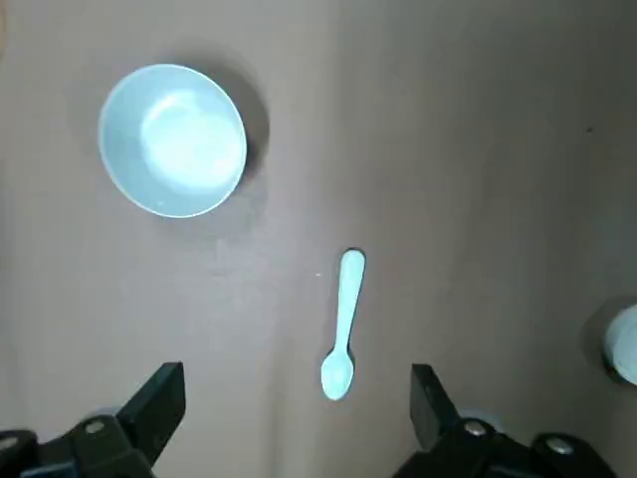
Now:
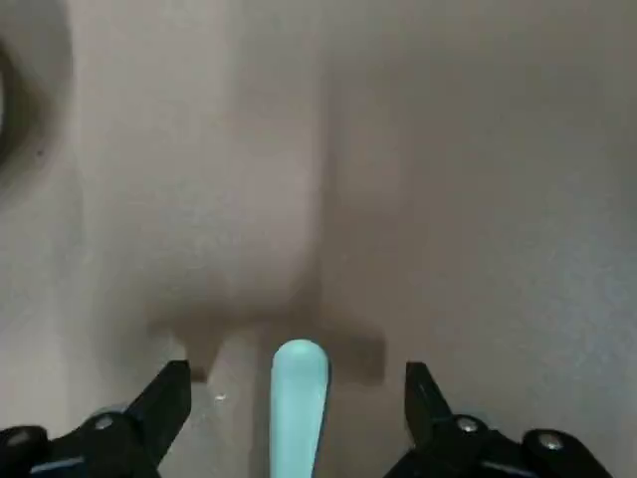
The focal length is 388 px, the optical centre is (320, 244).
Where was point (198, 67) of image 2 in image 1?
[319, 138]
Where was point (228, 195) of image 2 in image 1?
[328, 189]
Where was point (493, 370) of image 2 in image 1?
[434, 265]
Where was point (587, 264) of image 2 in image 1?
[475, 222]
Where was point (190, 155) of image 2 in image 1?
[314, 173]
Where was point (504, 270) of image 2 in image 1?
[439, 223]
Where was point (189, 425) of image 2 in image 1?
[306, 283]
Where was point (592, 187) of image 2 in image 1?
[477, 190]
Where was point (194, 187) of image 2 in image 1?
[315, 186]
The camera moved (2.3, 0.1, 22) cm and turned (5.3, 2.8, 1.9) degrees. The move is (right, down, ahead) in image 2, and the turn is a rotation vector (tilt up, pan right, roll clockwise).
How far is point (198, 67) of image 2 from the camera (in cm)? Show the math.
Match in image 1: (319, 138)
Lens distortion: small
With the camera's turn undone = (319, 138) rotated by (-5.3, -2.8, -1.9) degrees = (297, 176)
Shift in y = 176 - 67 = 109 px
Pixels from centre = 176 - 244 = -68 px
Depth = (focal length * move down - pixels from centre * move ahead) / shift = (388 * 0.1 - (-68) * 22) / 109 = (38.8 - (-1496)) / 109 = 1534.8 / 109 = 14.1 cm
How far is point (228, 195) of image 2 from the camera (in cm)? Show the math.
Match in image 1: (328, 189)
Lens distortion: small
With the camera's turn undone = (328, 189) rotated by (-5.3, -2.8, -1.9) degrees = (308, 225)
Shift in x = 308 - 228 = 80 px
Pixels from centre = 308 - 320 = -12 px
Depth = (focal length * move right - pixels from centre * move ahead) / shift = (388 * 2.3 - (-12) * 22) / 80 = (892.4 - (-264)) / 80 = 1156.4 / 80 = 14.5 cm
